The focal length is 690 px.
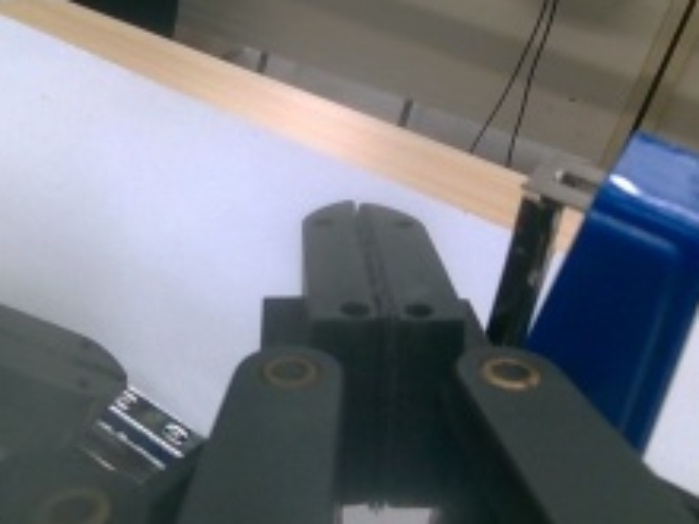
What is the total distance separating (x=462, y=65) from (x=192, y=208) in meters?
1.200

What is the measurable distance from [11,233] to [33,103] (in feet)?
0.364

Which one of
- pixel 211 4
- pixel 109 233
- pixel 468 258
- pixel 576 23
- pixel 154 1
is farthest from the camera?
pixel 211 4

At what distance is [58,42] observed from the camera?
393 mm

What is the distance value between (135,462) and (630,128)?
1.353m

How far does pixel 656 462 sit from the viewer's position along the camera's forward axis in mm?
223

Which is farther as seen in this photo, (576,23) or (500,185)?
(576,23)

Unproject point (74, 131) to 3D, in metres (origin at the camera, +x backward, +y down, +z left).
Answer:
(-0.317, -0.062, 0.131)

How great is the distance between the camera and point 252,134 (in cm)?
34.5

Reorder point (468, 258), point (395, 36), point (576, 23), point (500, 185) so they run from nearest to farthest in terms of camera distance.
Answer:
point (468, 258) → point (500, 185) → point (576, 23) → point (395, 36)

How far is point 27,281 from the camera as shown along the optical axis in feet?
0.763

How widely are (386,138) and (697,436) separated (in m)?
0.242

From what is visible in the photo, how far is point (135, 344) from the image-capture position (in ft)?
0.721

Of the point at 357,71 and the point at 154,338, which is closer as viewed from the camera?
the point at 154,338

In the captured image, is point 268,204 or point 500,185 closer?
point 268,204

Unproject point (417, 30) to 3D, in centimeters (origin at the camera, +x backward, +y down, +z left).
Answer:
(-139.0, -47.2, -13.8)

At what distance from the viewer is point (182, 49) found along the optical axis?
1.551ft

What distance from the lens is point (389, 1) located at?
54.50 inches

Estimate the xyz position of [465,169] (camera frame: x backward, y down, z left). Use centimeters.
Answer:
(-40.3, -5.4, -6.6)

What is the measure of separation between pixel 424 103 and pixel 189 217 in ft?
4.087

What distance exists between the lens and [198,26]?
159.5 cm

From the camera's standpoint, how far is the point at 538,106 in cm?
138.3

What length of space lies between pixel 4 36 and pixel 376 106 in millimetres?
1176
